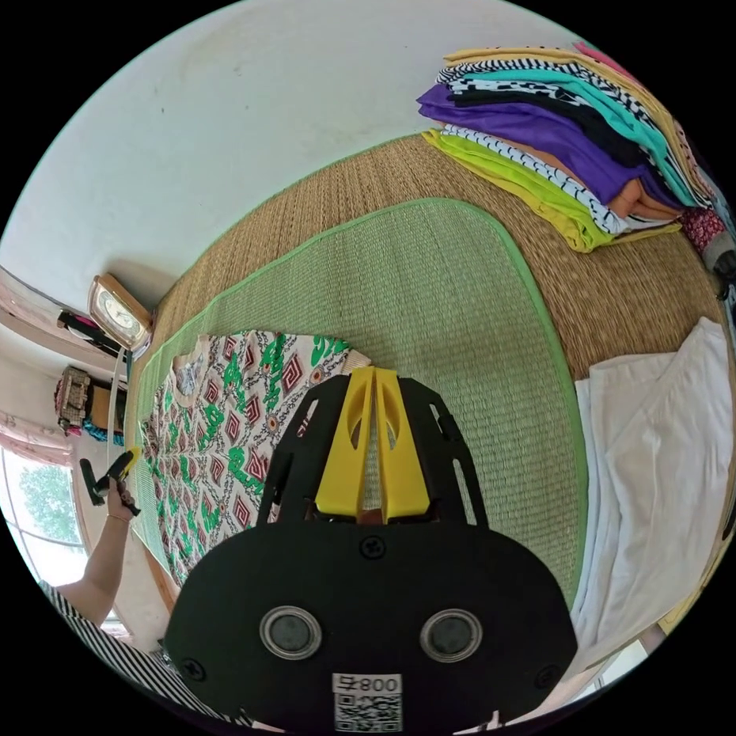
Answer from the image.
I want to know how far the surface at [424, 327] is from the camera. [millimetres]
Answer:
198 millimetres
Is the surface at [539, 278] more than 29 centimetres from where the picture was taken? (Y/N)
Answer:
N
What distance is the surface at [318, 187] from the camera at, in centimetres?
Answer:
34.8 centimetres
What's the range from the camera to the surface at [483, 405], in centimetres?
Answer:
16.1 centimetres
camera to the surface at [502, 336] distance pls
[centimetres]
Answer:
16.8 centimetres
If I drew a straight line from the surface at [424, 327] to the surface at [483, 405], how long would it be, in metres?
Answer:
0.087 metres
